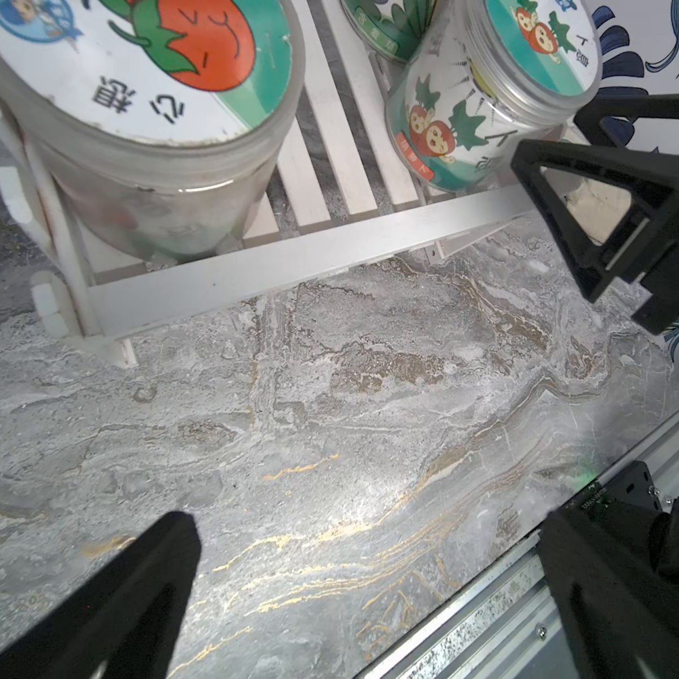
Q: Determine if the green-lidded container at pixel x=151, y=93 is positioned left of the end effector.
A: yes
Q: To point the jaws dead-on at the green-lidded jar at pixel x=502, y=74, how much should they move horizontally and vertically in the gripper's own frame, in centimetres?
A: Shift 5.9 centimetres to the right and 10.3 centimetres up.
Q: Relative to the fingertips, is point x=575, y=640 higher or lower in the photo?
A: Point x=575, y=640 is lower in the photo.
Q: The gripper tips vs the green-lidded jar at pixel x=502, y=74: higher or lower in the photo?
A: The gripper tips are lower in the photo.
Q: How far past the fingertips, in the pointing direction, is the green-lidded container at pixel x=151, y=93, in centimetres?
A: 4.9 centimetres forward.
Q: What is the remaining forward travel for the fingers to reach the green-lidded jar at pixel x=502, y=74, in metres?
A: 0.138 metres in the pointing direction.
